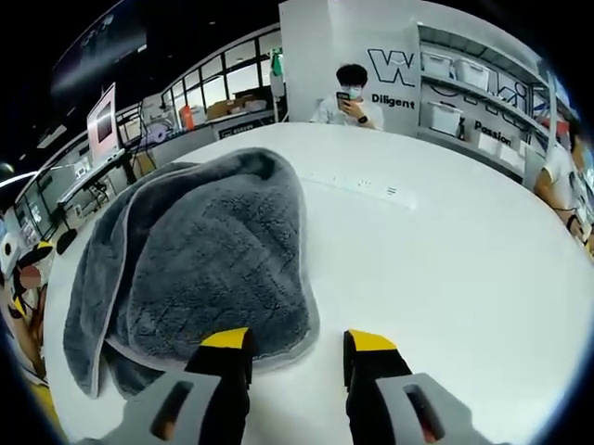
Q1. The bare table at (445, 278) and the towel at (204, 269): which is further from the camera? Use a full sentence.
A1. Of the bare table at (445, 278) and the towel at (204, 269), the one with the larger depth is the bare table.

Q2. camera to the surface at (316, 81) distance pls
Give it in inches. Round it. Tell me briefly.
A2. The surface at (316, 81) is at a depth of 71 inches.

Q3. Along the viewing direction, how far away is the surface at (283, 391)? Give it in inches. Round it. Tell me briefly.
A3. The scene depth at the surface at (283, 391) is 4 inches.

Q4. Tell me how far it is between the surface at (230, 133) and the bare table at (445, 278). Give it in inches. Round it. Use a full sentence.
A4. Taking depth into account, the surface at (230, 133) and the bare table at (445, 278) are 90 inches apart.

Q5. Looking at this photo, is the surface at (230, 133) or the surface at (140, 232) farther from where the picture was taken? Use a full sentence.
A5. Between the surface at (230, 133) and the surface at (140, 232), the greater distance from the camera belongs to the surface at (230, 133).

Q6. Of the surface at (135, 227) and the surface at (220, 167), which has the smaller depth? Use a full sentence.
A6. Between the surface at (135, 227) and the surface at (220, 167), the lens is nearest to the surface at (135, 227).

Q7. Tell me the distance from the camera to the surface at (437, 257). Give it in inches. Round it. Use a full sentence.
A7. From the lens, the surface at (437, 257) is about 7 inches away.

